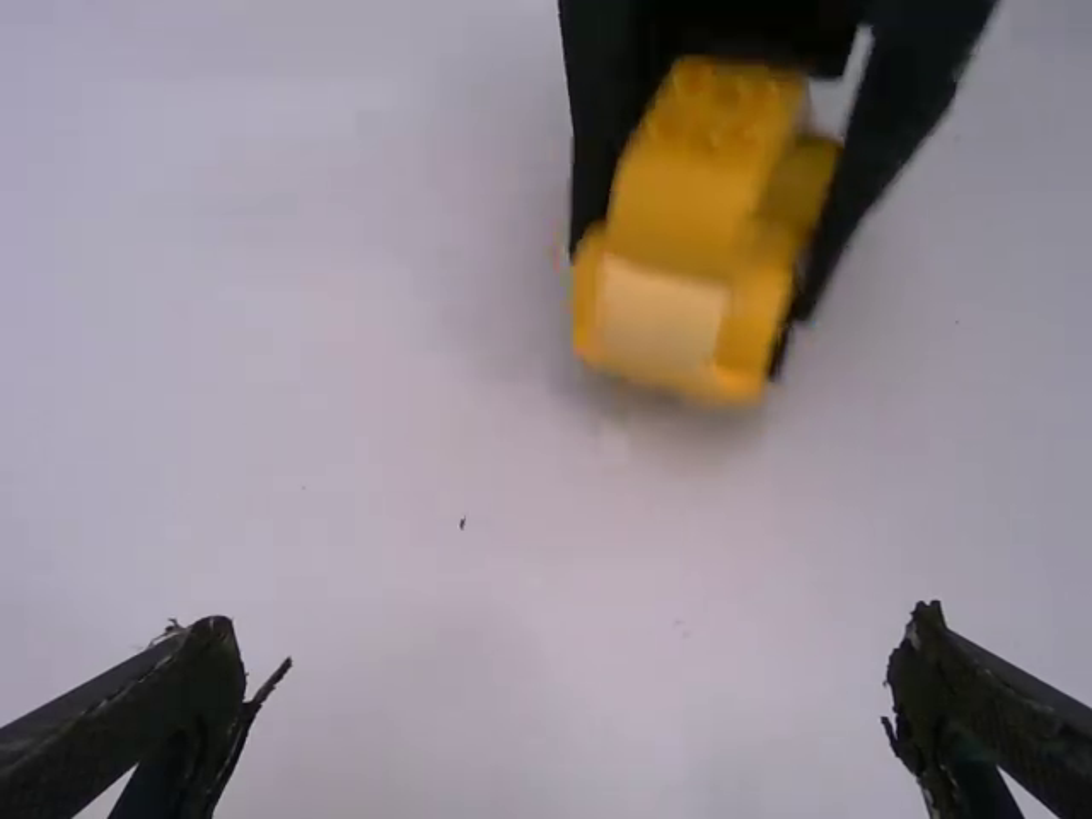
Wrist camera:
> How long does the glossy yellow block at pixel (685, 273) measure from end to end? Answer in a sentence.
Based on the photo, the length of the glossy yellow block at pixel (685, 273) is estimated at 8.5 centimetres.
